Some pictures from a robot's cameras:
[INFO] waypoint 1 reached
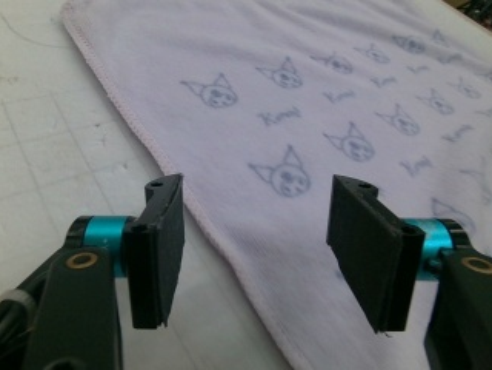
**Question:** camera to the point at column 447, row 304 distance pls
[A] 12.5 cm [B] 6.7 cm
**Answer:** [B]

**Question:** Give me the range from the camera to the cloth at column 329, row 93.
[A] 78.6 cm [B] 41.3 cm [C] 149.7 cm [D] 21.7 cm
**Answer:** [D]

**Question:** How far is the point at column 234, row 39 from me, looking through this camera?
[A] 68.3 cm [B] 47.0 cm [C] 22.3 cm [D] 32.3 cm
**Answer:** [C]

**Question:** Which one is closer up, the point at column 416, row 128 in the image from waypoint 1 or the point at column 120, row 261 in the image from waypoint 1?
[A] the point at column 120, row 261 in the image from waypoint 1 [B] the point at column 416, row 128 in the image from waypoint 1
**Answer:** [A]

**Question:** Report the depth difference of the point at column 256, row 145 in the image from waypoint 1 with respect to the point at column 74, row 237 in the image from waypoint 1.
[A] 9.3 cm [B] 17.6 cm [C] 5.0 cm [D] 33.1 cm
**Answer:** [A]

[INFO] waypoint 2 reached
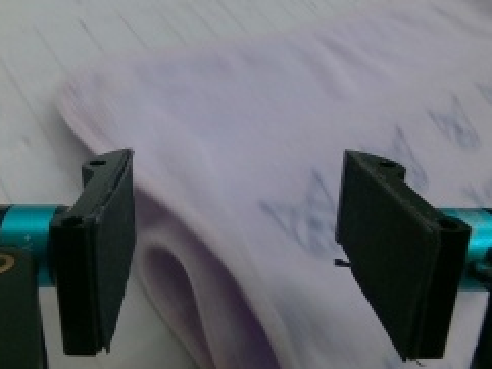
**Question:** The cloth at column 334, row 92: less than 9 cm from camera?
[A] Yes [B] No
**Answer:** [B]

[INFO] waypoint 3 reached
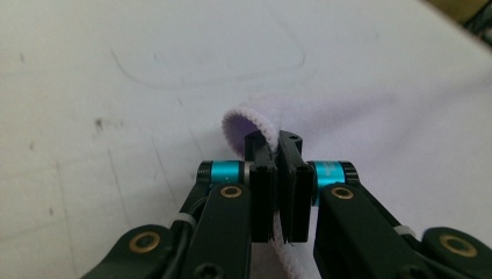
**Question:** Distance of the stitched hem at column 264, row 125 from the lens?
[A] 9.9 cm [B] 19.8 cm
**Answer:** [A]

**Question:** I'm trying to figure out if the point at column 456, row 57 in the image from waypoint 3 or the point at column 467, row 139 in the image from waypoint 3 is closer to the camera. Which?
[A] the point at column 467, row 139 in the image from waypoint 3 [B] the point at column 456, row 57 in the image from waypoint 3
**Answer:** [A]

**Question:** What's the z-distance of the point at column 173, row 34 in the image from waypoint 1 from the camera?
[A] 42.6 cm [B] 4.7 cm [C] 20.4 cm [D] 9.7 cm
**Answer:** [C]

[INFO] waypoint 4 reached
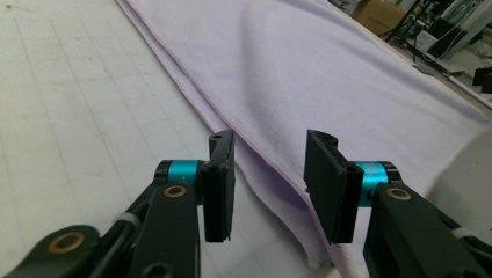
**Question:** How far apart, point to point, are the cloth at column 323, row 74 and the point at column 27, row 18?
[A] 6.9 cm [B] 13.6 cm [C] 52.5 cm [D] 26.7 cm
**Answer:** [D]

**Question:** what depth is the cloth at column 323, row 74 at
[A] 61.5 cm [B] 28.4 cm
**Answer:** [B]

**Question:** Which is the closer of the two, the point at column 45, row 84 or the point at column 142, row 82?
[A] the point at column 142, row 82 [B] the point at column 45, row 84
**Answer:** [B]

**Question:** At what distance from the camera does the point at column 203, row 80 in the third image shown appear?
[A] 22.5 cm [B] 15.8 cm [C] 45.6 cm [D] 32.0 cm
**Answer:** [B]

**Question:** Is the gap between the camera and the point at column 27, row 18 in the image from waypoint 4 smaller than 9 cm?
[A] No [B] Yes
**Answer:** [A]

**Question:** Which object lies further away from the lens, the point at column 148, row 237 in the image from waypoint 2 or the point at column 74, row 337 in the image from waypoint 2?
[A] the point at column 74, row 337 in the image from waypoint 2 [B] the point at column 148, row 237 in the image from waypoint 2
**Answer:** [B]

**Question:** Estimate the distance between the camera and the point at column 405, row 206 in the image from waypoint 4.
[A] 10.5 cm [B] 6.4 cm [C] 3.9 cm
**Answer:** [B]

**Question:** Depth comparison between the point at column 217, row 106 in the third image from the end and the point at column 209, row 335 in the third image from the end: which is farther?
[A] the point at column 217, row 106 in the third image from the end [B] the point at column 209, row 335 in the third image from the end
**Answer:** [A]

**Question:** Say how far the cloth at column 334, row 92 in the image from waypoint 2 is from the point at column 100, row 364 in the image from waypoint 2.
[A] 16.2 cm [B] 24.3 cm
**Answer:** [A]

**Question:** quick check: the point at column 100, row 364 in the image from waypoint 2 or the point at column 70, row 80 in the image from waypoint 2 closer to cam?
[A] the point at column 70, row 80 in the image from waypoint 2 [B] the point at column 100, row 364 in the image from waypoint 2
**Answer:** [B]

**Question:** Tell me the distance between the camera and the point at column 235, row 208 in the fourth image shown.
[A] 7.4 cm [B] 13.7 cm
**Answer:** [B]

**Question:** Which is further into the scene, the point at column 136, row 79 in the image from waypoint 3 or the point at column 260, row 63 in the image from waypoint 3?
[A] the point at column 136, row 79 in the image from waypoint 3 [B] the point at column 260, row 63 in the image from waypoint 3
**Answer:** [B]

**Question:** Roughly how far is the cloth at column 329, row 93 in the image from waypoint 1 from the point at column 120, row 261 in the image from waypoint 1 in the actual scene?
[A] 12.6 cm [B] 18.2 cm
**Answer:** [B]

